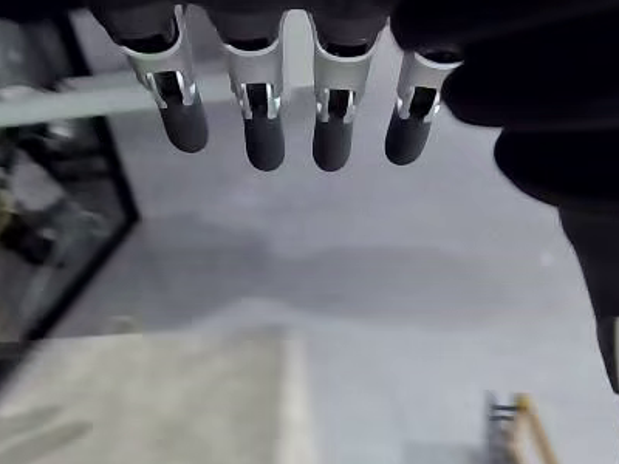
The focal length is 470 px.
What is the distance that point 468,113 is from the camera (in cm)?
8.7

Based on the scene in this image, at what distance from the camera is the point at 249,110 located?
15.7 cm

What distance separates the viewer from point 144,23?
0.088 meters

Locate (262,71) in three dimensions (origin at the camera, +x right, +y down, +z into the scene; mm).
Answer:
(-14, -48, 142)

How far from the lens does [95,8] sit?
0.260ft

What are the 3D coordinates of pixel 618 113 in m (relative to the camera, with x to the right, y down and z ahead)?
(0.045, -0.017, 0.064)

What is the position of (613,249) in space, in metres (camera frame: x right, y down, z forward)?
(0.075, 0.004, 0.108)

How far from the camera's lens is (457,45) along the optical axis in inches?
2.79

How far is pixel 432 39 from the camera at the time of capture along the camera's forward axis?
7.1 centimetres

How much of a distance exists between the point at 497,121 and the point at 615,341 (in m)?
0.094

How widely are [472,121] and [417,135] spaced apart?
0.220ft

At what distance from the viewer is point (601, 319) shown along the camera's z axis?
0.443 ft

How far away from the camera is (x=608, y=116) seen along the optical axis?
65 mm

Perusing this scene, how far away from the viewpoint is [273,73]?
5.70 inches
